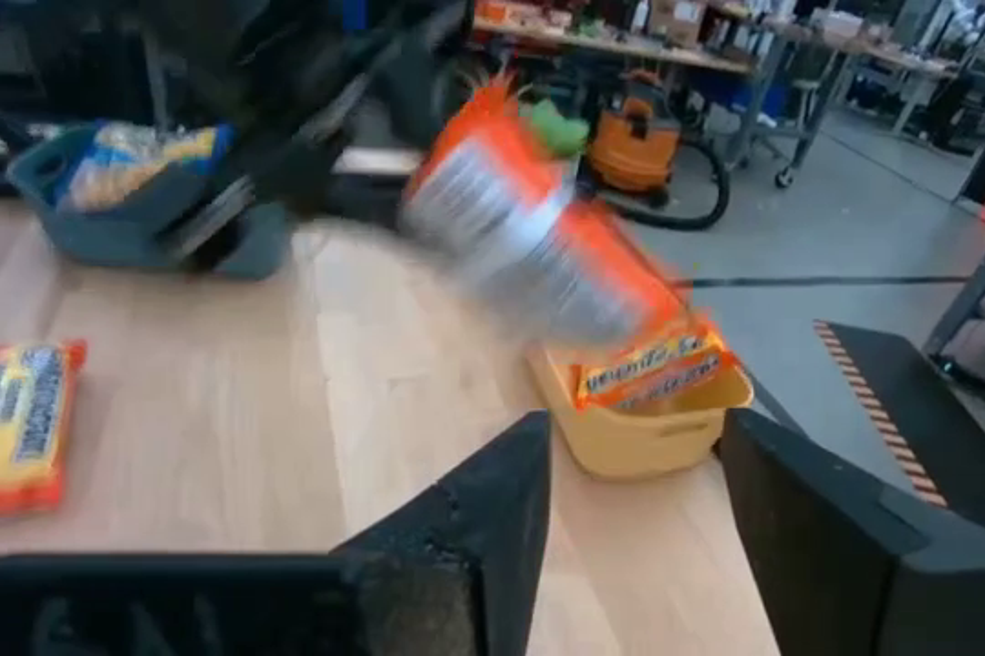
- Quick one: lateral offset from the jaws to the orange-and-yellow crinkly plastic Maruchan packet at (x=35, y=367), in mm?
- 358 mm left
- The yellow bin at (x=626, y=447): how far in front of the fingers, along the direction the hand points, in mm?
- 268 mm
- How far above or below the gripper's pointing line does the yellow bin sit in the in-hand camera, in mm?
- 168 mm down
- remaining TCP advance to the orange-and-yellow crinkly plastic Maruchan packet at (x=35, y=367), in mm?
- 245 mm
